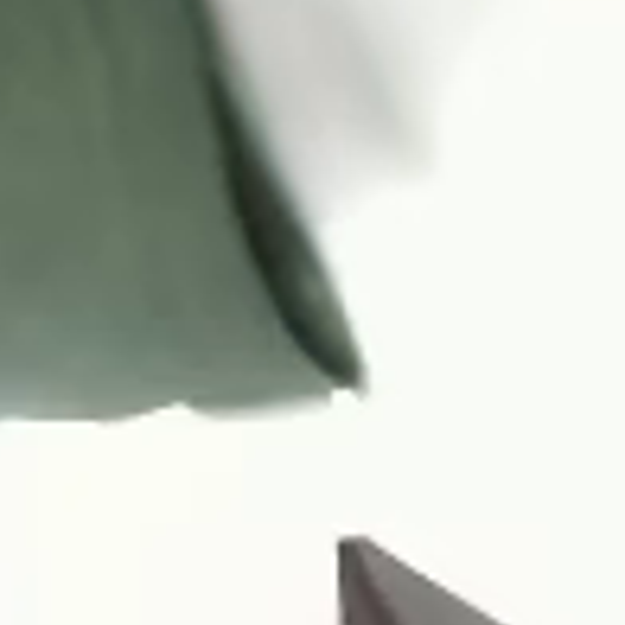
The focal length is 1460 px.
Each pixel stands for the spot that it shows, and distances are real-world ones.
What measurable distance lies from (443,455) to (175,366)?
0.147 feet

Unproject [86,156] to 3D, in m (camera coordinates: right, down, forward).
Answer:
(-0.034, -0.023, 0.215)

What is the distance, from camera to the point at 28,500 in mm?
268

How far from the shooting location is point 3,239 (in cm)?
23.0

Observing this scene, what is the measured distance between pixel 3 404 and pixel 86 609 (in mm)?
53

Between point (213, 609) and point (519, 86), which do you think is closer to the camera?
point (519, 86)

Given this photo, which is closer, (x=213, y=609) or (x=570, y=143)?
(x=570, y=143)

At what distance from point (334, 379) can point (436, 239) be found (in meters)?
0.034

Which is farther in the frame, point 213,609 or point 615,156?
point 213,609

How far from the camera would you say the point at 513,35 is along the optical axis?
0.610ft

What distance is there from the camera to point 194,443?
0.246 metres

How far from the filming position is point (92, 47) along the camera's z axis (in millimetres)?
204

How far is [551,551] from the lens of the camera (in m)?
0.238

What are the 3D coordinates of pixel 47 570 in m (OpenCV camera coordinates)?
(-0.051, 0.050, 0.280)

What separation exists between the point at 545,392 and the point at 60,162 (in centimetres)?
7.9

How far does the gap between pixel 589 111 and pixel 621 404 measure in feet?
0.158

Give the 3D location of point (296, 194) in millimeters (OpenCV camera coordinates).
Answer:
(-2, -17, 210)

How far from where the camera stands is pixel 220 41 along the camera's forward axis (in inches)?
7.78

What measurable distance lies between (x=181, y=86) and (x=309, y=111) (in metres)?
0.018

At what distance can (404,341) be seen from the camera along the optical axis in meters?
0.220

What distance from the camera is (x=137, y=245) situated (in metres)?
0.223
